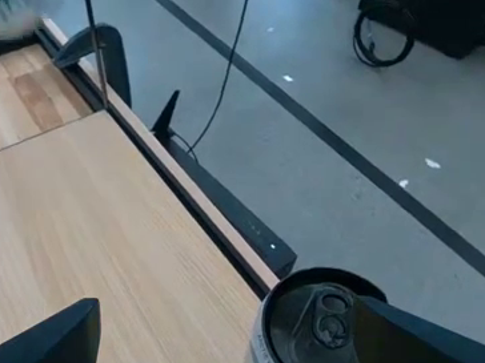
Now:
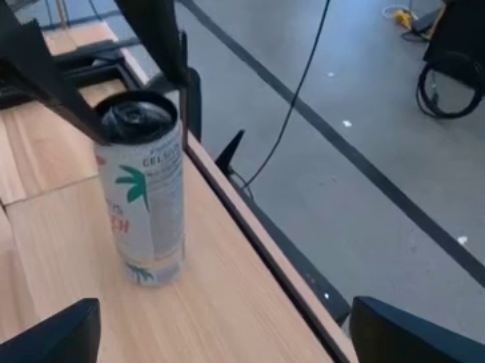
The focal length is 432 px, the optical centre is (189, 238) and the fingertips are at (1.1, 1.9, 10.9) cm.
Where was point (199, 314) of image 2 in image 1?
[127, 266]
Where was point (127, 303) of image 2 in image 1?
[55, 262]
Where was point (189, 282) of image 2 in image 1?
[117, 238]
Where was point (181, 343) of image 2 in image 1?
[111, 295]
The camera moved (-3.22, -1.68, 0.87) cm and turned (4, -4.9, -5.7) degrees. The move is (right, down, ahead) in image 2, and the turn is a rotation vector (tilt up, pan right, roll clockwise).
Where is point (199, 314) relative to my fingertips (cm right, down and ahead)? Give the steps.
Same point in image 1: (127, 266)
Lens distortion: small
Without the rotation = (127, 266) rotated by (-4, 4.9, 5.7) degrees = (160, 292)
Disparity in x = 160 − 199 = -39 px
Pixels from centre = 160 − 189 = -29 px
Depth = (focal length × move right − pixels from centre × move ahead) ÷ disparity = (432 × (-3.22) − (-29) × 0.87) ÷ (-39) = (-1391.04 − (-25.23)) ÷ (-39) = -1365.81 ÷ (-39) = 35.0 cm
Right of the camera = (x − centre x) × depth ÷ focal length = (199 − 189) × 35.0 ÷ 432 = 0.8 cm
Down from the camera = (y − centre y) × depth ÷ focal length = (314 − 238) × 35.0 ÷ 432 = 6.2 cm
Offset = (right, down, depth) − fingertips = (0.8, 6.2, 35.0) − (1.1, 1.9, 10.9) = (-0.3, 4.3, 24.1) cm
Is that point where the fingertips would close? no
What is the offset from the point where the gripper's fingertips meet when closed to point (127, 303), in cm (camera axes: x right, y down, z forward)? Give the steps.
Same point in image 1: (55, 262)
Lens distortion: small
Without the rotation = (55, 262) rotated by (-4, 4.9, 5.7) degrees = (91, 280)
Disparity in x = 91 − 127 = -36 px
Pixels from centre = 91 − 189 = -98 px
Depth = (focal length × move right − pixels from centre × move ahead) ÷ disparity = (432 × (-3.22) − (-98) × 0.87) ÷ (-36) = (-1391.04 − (-85.26)) ÷ (-36) = -1305.78 ÷ (-36) = 36.3 cm
Right of the camera = (x − centre x) × depth ÷ focal length = (127 − 189) × 36.3 ÷ 432 = -5.2 cm
Down from the camera = (y − centre y) × depth ÷ focal length = (303 − 238) × 36.3 ÷ 432 = 5.5 cm
Offset = (right, down, depth) − fingertips = (-5.2, 5.5, 36.3) − (1.1, 1.9, 10.9) = (-6.3, 3.6, 25.4) cm
Is that point where the fingertips would close? no
